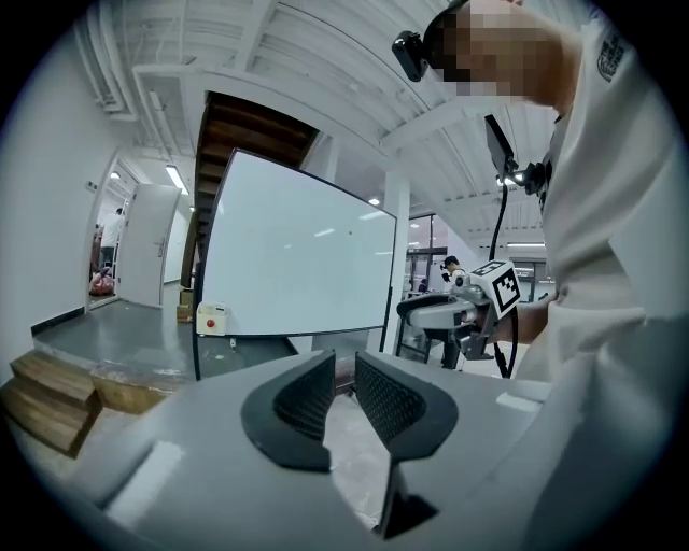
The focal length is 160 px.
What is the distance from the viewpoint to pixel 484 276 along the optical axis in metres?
0.20

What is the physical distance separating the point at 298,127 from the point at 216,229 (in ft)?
5.61

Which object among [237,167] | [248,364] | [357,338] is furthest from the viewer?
[357,338]

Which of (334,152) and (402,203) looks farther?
(402,203)

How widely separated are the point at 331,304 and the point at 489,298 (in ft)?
2.71

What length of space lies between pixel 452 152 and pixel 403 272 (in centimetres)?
175.6

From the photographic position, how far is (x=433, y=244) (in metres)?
7.01

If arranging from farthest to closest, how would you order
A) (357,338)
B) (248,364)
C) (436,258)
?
(436,258), (357,338), (248,364)

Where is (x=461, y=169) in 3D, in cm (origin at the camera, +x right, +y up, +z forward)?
(172.1, 155.0, 185.4)

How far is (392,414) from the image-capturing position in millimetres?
68

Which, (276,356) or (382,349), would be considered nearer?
(382,349)

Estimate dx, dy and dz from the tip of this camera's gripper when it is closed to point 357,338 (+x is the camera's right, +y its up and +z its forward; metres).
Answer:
(0.188, -0.914, 2.219)

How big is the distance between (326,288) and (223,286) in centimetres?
53.2

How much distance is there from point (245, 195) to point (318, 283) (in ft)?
1.90

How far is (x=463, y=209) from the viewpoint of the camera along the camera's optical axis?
2.60 m

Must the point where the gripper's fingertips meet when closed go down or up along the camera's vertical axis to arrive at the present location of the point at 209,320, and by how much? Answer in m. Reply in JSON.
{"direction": "down", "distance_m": 0.123}

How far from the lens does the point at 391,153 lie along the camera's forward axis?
1.70m

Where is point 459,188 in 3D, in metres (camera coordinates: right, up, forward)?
(1.996, 1.492, 2.307)

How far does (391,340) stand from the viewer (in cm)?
180.5

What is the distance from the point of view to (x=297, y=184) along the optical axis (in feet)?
2.59

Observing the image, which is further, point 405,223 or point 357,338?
point 357,338

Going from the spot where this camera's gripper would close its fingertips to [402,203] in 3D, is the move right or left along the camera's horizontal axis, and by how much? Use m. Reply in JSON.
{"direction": "right", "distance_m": 0.680}

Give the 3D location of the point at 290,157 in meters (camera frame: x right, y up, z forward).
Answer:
(-0.671, 1.432, 1.691)

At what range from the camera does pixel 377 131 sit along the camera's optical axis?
155.2cm

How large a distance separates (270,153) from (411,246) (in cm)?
753.8

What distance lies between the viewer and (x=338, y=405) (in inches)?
51.29

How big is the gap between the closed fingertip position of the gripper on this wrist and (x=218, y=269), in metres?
0.75
